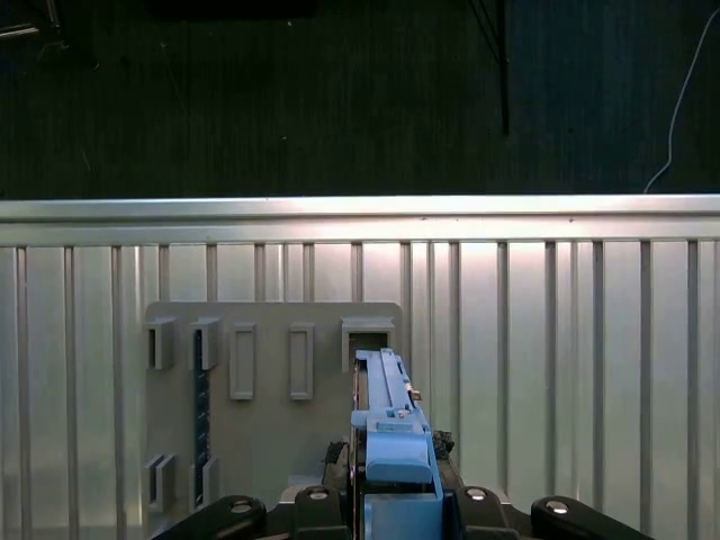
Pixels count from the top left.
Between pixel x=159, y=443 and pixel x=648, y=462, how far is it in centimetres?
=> 40.4 cm
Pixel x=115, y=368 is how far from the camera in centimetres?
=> 36.3 cm
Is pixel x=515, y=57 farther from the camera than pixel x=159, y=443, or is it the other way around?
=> pixel x=515, y=57
